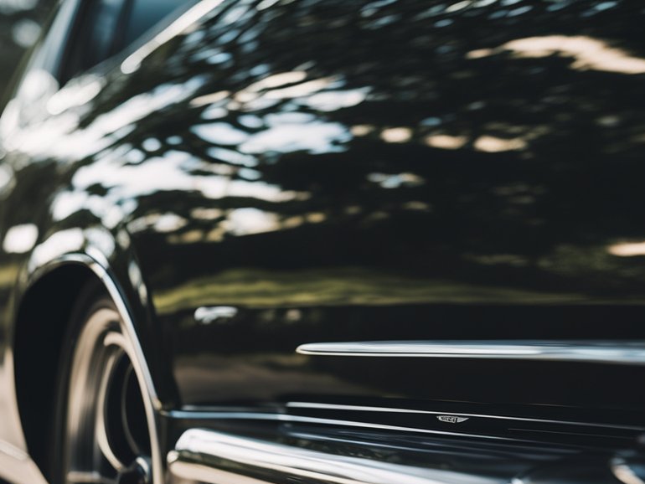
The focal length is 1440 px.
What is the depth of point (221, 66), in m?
1.785
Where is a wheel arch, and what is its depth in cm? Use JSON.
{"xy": [50, 337], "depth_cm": 218.8}
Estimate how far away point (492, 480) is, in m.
1.378
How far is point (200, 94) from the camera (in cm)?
180.6
